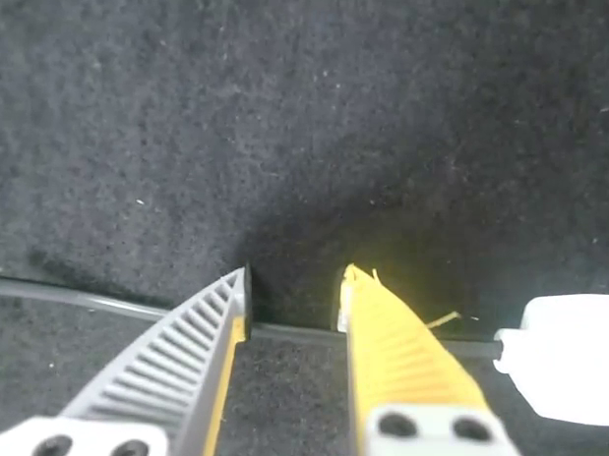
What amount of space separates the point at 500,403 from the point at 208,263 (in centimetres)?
9.5

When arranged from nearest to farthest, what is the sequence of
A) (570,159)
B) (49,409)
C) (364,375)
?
(364,375) → (570,159) → (49,409)

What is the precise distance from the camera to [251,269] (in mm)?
116

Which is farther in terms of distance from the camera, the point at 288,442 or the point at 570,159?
the point at 288,442

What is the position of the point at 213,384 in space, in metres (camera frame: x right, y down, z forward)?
(-0.019, 0.032, 0.092)

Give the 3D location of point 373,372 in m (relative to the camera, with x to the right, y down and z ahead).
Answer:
(0.013, 0.028, 0.086)

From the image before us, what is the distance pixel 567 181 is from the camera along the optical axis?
0.11 m

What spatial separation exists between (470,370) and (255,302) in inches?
2.56

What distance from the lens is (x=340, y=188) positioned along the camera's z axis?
0.11m

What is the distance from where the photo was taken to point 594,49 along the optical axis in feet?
0.32

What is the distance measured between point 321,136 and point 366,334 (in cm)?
4.6

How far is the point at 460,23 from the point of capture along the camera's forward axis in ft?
0.32

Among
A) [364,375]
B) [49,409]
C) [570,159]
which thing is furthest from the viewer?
[49,409]

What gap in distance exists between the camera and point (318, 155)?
106mm

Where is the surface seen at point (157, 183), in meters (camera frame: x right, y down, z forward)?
(-0.036, -0.011, 0.108)

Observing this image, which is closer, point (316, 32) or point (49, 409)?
point (316, 32)

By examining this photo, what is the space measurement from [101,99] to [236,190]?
0.120 feet

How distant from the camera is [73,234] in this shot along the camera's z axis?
0.369 ft

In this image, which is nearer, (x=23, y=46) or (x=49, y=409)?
(x=23, y=46)

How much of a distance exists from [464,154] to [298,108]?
4.1cm

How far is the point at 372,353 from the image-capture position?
0.298ft

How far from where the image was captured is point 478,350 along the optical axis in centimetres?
12.5

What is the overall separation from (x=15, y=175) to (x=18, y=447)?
6.7 cm
